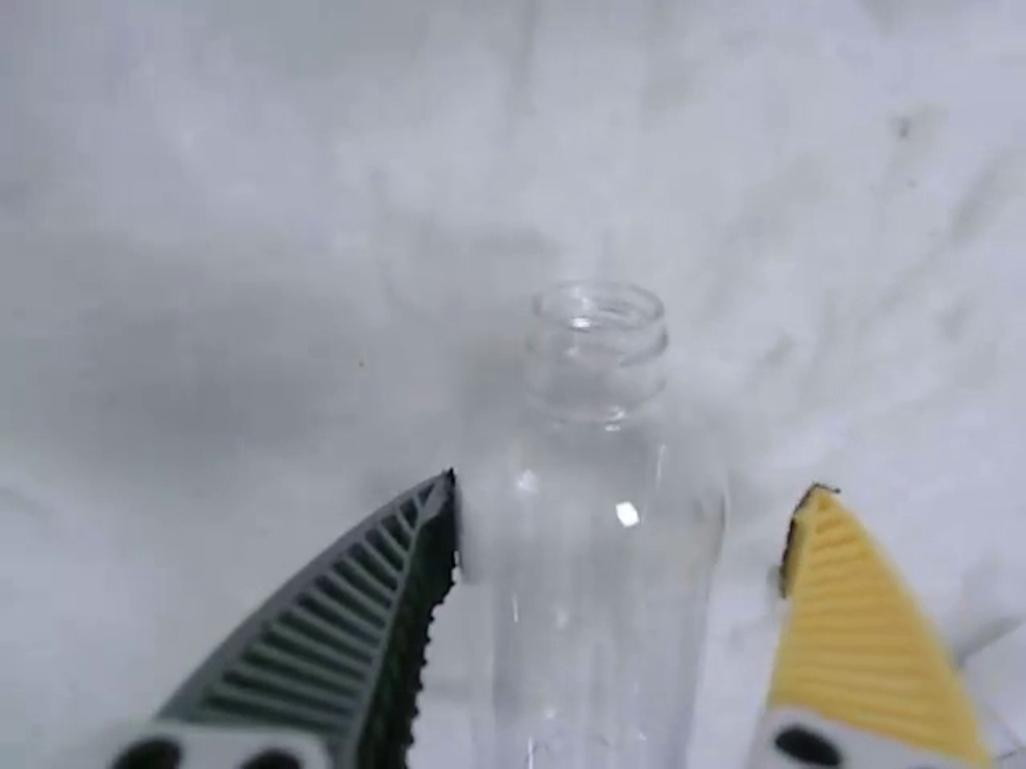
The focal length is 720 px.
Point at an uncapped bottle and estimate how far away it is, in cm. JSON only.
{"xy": [592, 402], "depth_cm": 12.7}
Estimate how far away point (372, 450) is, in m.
0.137
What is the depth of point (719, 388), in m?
0.131
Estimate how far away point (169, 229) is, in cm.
11.7
